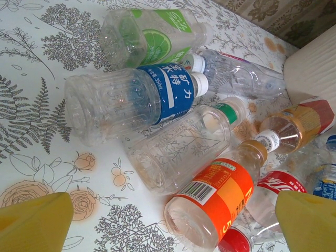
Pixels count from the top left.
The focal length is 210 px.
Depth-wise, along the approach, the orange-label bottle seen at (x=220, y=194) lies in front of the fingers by 7 centimetres.
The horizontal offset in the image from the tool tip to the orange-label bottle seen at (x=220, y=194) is 5 centimetres right.
